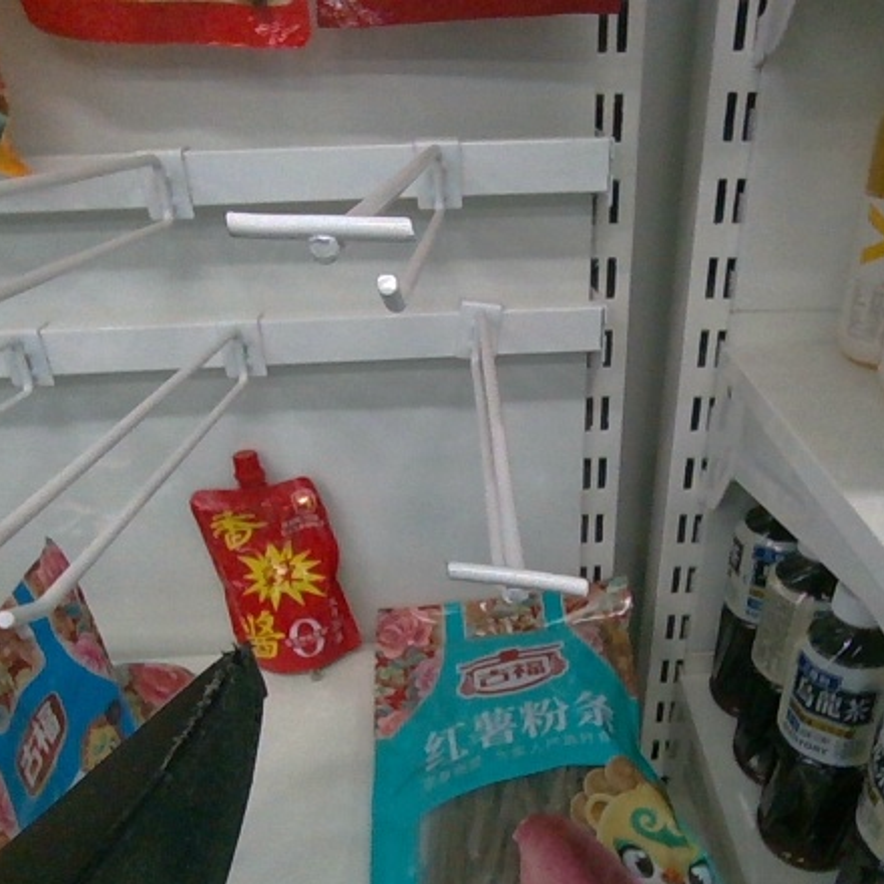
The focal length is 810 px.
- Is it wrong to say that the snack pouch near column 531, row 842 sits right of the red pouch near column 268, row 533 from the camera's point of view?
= no
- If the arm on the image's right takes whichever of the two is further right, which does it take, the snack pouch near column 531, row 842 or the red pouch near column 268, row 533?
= the snack pouch
